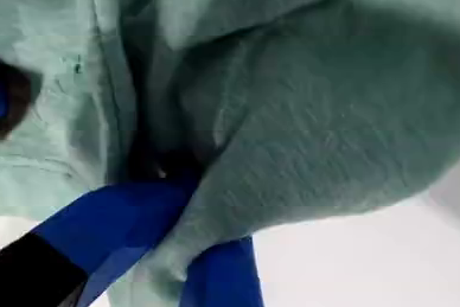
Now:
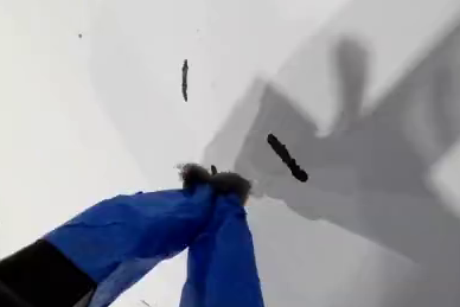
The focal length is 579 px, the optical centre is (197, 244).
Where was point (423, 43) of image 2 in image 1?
out of view
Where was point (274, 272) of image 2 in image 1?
out of view
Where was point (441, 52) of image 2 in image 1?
out of view
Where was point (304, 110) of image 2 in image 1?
out of view
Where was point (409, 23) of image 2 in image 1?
out of view
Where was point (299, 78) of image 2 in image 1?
out of view
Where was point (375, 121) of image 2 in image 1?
out of view
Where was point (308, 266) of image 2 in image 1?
out of view
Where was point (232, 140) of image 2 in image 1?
out of view
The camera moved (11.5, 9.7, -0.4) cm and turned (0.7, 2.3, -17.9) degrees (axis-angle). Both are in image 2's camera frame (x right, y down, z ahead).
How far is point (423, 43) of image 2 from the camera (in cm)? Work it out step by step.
Match in image 1: out of view, so can't triangulate
Depth ≈ 13.2 cm
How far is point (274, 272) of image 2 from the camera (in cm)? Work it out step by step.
Match in image 1: out of view, so can't triangulate
Depth ≈ 17.9 cm
